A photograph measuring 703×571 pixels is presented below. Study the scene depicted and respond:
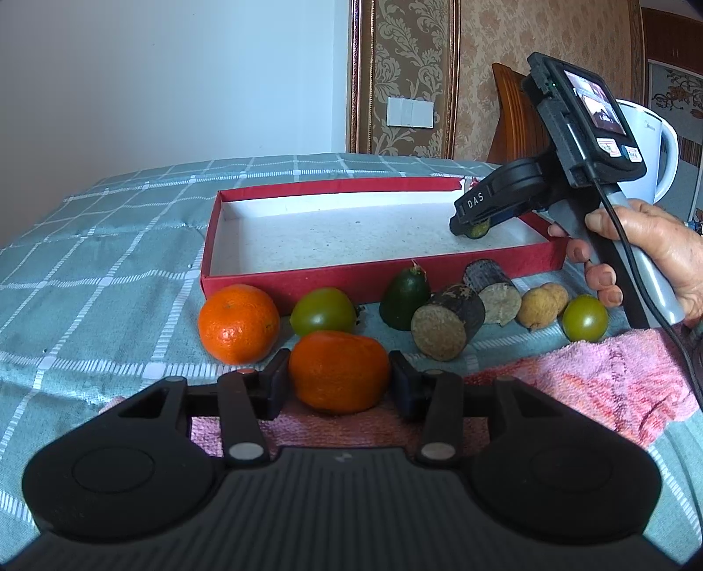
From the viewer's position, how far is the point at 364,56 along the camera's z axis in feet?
2.471

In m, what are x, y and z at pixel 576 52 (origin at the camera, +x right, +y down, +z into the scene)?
(1.283, -1.234, 1.106)

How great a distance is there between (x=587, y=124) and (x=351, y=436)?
0.202 metres

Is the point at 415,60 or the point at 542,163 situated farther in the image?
the point at 415,60

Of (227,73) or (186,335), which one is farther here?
(227,73)

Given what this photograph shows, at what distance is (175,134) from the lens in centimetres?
75.9

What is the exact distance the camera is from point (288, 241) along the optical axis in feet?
0.968

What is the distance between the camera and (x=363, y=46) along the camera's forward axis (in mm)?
735

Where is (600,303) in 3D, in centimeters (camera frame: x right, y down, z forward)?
(17.8, 1.8, 17.2)

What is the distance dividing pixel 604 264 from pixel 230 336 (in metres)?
0.239

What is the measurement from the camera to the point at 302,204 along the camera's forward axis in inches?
14.06

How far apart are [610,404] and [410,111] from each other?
972 mm

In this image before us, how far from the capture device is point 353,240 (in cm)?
30.0

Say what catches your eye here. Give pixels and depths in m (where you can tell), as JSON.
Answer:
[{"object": "dark avocado", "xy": [404, 298], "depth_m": 0.188}, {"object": "white kettle", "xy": [650, 158]}, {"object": "pink towel", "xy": [592, 377], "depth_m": 0.134}, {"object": "orange", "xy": [339, 371], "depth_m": 0.122}, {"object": "small tan fruit", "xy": [538, 307], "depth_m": 0.186}, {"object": "checked green tablecloth", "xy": [110, 245], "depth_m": 0.291}]

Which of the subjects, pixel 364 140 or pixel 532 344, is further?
pixel 364 140

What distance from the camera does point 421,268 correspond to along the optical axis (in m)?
0.209

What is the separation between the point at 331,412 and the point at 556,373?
0.117 meters

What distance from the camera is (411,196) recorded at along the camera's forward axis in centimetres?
39.1
